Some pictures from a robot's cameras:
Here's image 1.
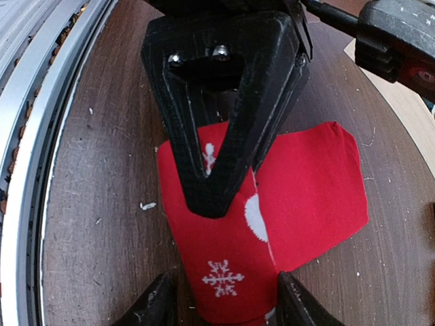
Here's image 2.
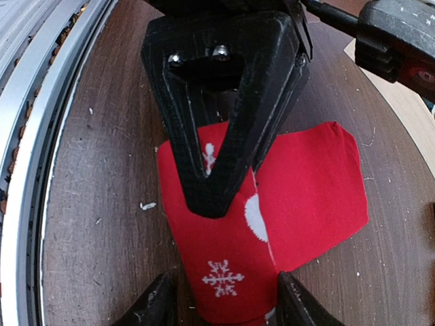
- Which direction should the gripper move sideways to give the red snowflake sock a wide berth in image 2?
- Left.
